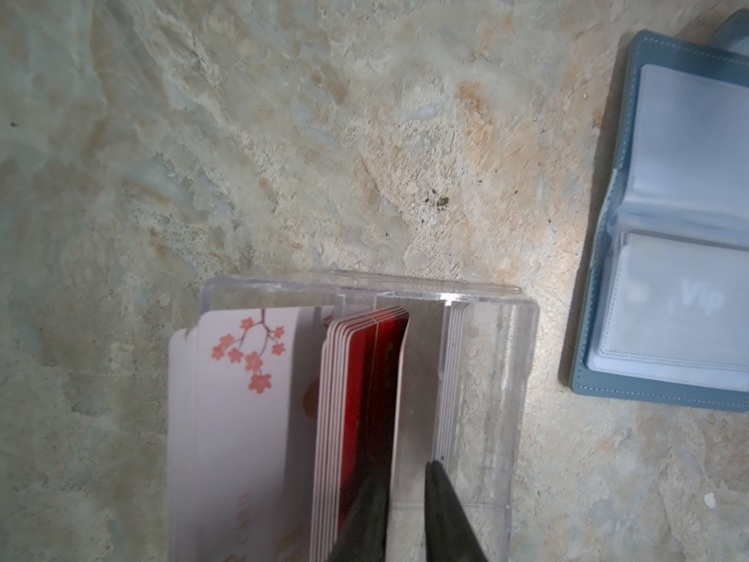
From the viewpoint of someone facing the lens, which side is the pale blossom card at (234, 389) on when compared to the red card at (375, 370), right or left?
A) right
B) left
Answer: A
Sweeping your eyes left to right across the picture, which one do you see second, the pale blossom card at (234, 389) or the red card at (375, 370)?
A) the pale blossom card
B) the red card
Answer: B
